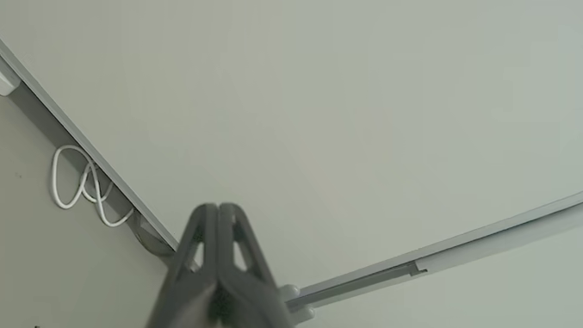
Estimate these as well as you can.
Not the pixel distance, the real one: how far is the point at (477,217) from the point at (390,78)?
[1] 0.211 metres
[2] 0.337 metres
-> 2
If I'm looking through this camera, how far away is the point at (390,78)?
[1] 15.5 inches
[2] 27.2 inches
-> 2
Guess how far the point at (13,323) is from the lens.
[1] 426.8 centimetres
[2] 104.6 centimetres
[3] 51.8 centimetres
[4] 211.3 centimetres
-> 3
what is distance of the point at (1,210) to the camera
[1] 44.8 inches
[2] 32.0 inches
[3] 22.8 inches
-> 3
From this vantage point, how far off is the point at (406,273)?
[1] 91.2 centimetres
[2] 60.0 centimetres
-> 1
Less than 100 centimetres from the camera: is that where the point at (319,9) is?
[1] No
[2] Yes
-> 2
